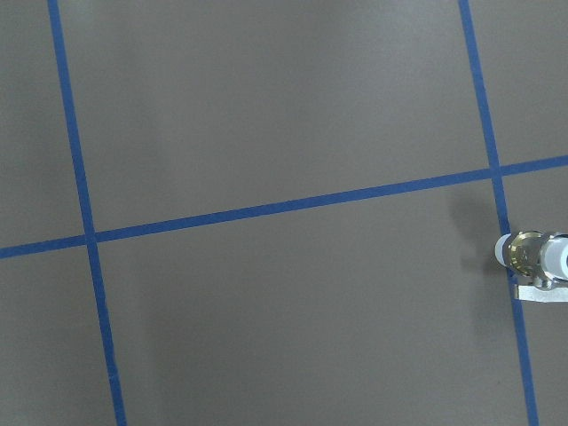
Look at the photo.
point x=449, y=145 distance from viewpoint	40 cm
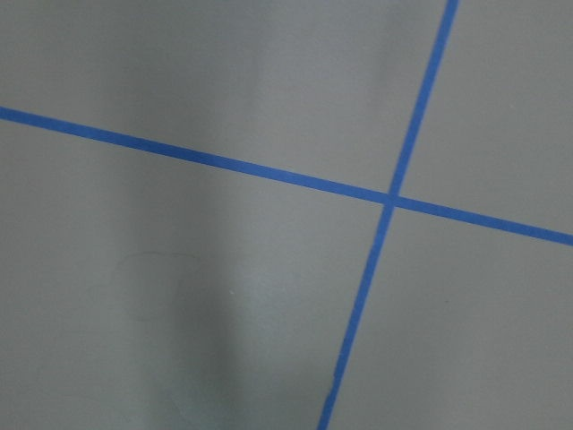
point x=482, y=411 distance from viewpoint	42 cm
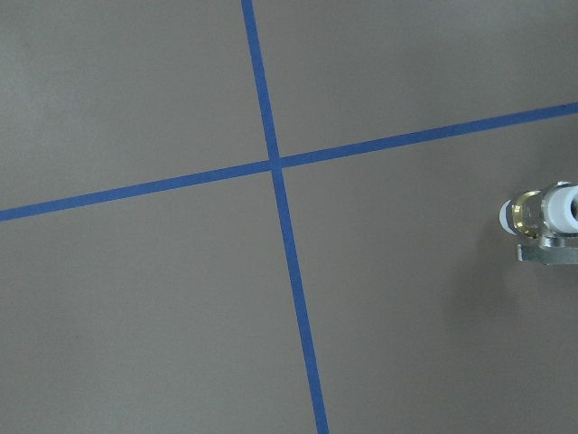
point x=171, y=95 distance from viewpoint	39 cm
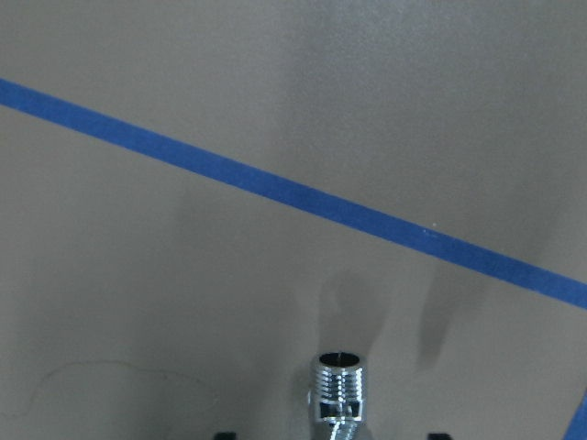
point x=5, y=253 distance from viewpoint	18 cm
